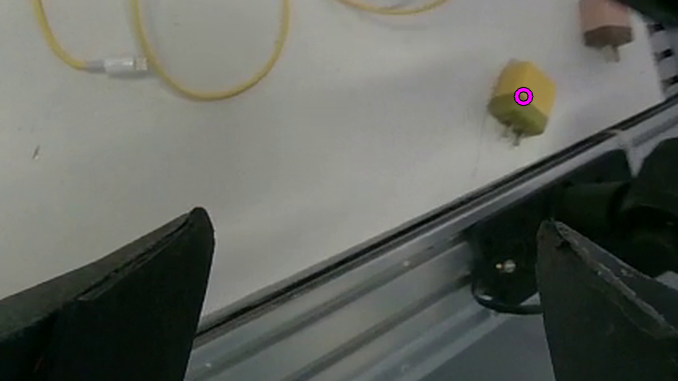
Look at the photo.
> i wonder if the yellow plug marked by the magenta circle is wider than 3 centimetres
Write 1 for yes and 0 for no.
1
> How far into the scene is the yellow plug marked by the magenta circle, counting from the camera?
I'd say 47.9 centimetres.
